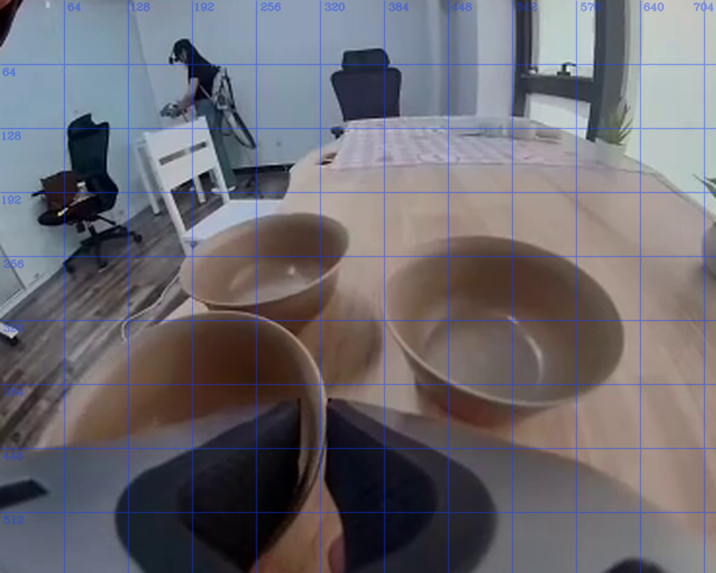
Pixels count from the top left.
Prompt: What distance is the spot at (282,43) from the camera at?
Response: 2.31 meters.

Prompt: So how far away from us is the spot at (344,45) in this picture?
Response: 2.30 meters.

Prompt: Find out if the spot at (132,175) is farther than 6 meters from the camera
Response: No.

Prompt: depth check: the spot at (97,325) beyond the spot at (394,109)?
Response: No.

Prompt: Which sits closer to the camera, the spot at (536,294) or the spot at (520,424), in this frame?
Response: The spot at (520,424).

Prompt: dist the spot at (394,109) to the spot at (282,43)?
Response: 1.52 meters.

